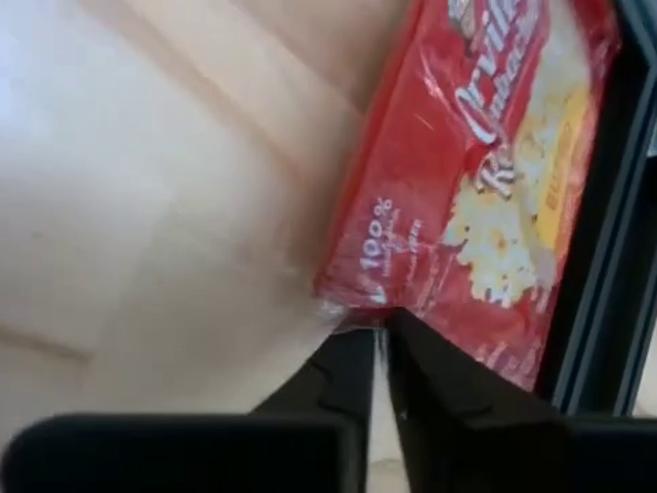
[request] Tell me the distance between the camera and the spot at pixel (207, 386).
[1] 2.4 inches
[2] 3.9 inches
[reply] 2
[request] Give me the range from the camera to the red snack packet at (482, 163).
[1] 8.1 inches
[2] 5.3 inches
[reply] 2
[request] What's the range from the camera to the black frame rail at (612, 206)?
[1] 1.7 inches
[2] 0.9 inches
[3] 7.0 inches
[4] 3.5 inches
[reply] 3
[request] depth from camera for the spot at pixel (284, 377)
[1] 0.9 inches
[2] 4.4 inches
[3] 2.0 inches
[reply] 2
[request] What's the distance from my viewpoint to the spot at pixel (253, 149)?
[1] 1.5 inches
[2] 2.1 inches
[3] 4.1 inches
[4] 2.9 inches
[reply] 3
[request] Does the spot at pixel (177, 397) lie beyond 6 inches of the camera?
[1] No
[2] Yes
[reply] 1
